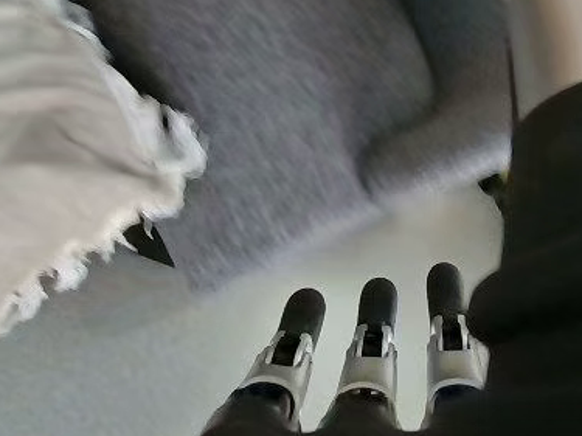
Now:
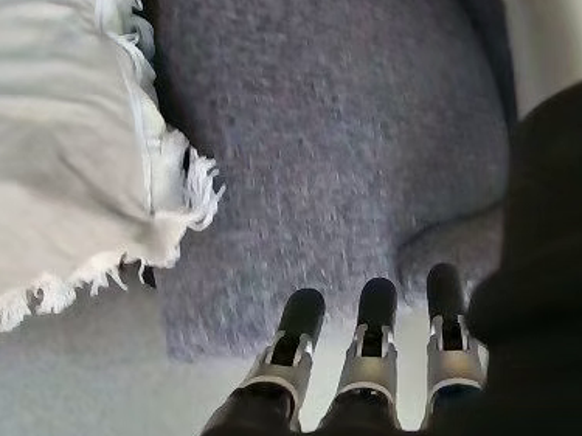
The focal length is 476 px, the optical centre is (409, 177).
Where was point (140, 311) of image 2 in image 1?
[136, 278]
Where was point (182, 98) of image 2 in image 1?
[139, 69]
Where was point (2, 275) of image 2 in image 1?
[30, 253]
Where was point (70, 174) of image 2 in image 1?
[77, 149]
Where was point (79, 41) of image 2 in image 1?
[42, 33]
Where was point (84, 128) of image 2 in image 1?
[74, 108]
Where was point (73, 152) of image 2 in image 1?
[73, 131]
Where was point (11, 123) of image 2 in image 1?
[9, 117]
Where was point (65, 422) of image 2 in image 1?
[104, 383]
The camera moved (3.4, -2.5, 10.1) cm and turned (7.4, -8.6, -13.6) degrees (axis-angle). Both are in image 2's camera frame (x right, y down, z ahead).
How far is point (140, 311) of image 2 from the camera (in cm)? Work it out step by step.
In image 1: (136, 278)
Lens distortion: small
Corrected for the turn = (136, 278) rotated by (-7.4, 8.6, 13.6) degrees = (196, 277)
Disparity in x = 196 − 140 = 56 px
Pixels from centre = 196 − 409 = -213 px
Depth = (focal length × move right − pixels from centre × move ahead) ÷ disparity = (476 × 3.4 − (-213) × 10.1) ÷ 56 = (1618.4 − (-2151.3)) ÷ 56 = 3769.7 ÷ 56 = 67.3 cm
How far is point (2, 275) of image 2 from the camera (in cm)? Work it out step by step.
In image 1: (30, 253)
Lens distortion: small
Corrected for the turn = (30, 253) rotated by (-7.4, 8.6, 13.6) degrees = (117, 229)
Disparity in x = 117 − 2 = 115 px
Pixels from centre = 117 − 409 = -292 px
Depth = (focal length × move right − pixels from centre × move ahead) ÷ disparity = (476 × 3.4 − (-292) × 10.1) ÷ 115 = (1618.4 − (-2949.2)) ÷ 115 = 4567.6 ÷ 115 = 39.7 cm
